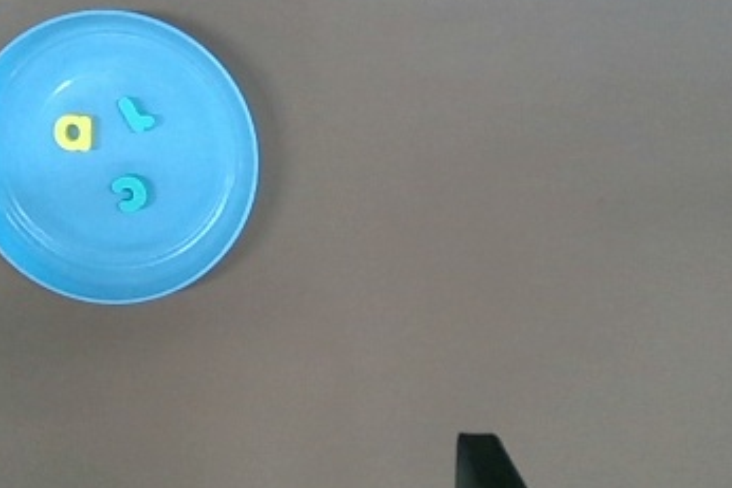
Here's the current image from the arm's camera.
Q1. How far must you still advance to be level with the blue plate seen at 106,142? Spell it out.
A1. Sixteen inches

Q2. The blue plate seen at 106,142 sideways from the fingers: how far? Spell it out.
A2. Left four inches

